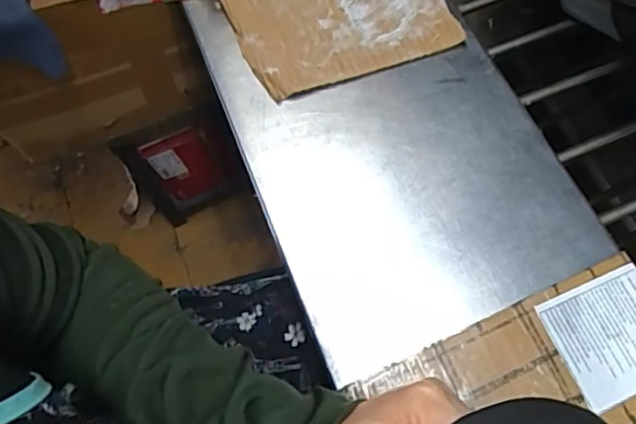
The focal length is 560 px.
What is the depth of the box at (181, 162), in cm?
107.5
